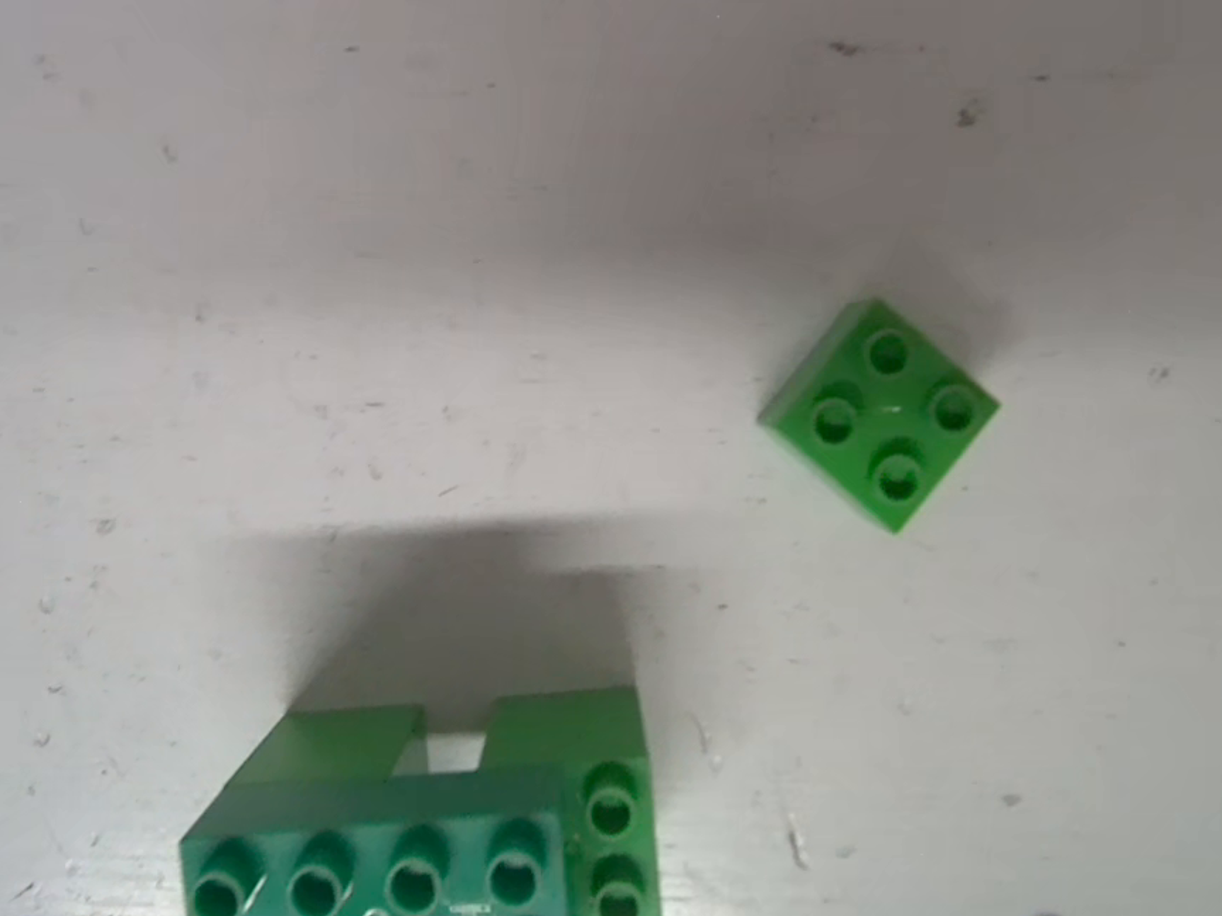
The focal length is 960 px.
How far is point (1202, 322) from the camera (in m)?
0.20
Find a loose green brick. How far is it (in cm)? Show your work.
Pixel: (880, 412)
Edges: (810, 351), (949, 470)
Apparent size = √((949 - 810)² + (470 - 351)²) = 183 px
Actual size ≈ 3.5 cm
Depth = focal length × actual size / apparent size = 960 × 3.5 / 183 = 18.4 cm
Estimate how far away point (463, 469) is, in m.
0.21
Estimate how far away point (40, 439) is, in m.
0.21
